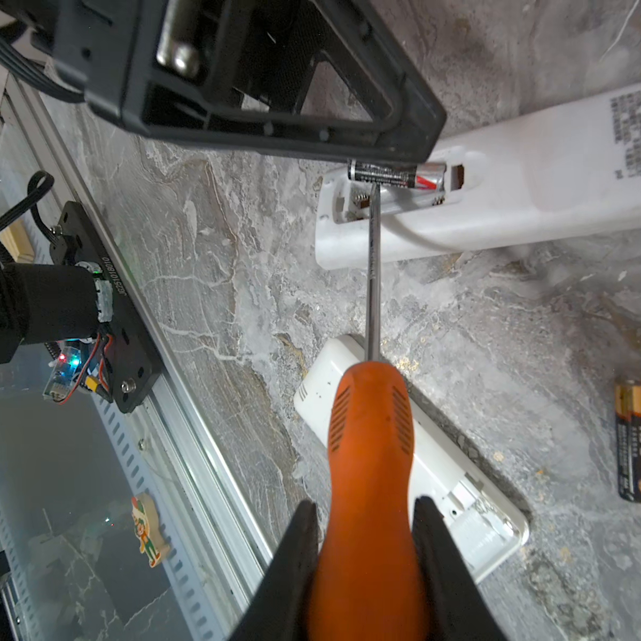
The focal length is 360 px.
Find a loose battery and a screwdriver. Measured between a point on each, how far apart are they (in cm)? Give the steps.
Loose battery: at (631, 442), depth ≈ 13.5 cm
Screwdriver: at (370, 432), depth ≈ 8.4 cm
Offset in the image plane ≈ 10.2 cm
Depth offset = 13.5 − 8.4 = 5.1 cm
Total distance = √(offset in the image plane² + depth offset²) = √(10.2² + 5.1²) = 11.4 cm
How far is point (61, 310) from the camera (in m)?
0.285
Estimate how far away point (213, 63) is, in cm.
9.1
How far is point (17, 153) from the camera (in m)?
0.421
